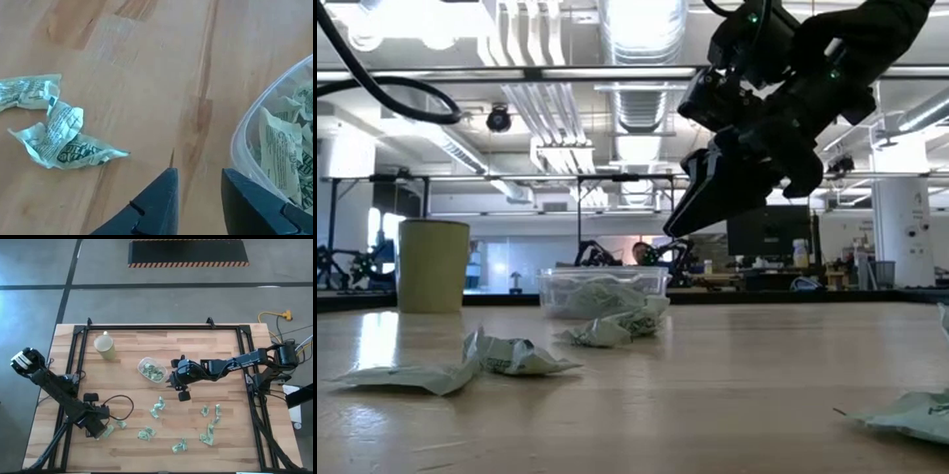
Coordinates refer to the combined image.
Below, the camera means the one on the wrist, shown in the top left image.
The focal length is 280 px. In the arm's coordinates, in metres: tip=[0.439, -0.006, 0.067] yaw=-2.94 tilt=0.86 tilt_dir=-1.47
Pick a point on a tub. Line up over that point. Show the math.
Tub: at (249, 119)
Going straight down, the gripper lands at: (181, 222)
Error right in the picture ≈ 0.036 m
Error up in the picture ≈ 0.053 m
Picture right, in the arm's axes = (cos(yaw), sin(yaw)) = (cos(-2.94), sin(-2.94)) = (-0.980, -0.200)
Picture up, in the arm's axes = (-sin(yaw), cos(yaw)) = (0.200, -0.980)
Move = error right × picture right + error up × picture up = 0.036 × (-0.980, -0.200) + 0.053 × (0.200, -0.980) = (-0.025, -0.059) m
Goal = tip + move = (0.439, -0.006) + (-0.025, -0.059) = (0.414, -0.065) m
Distance to move = √((-0.025)² + (-0.059)²) = 0.064 m
Already lined up (within 0.02 m)? 0.064 ≥ 0.02, so no
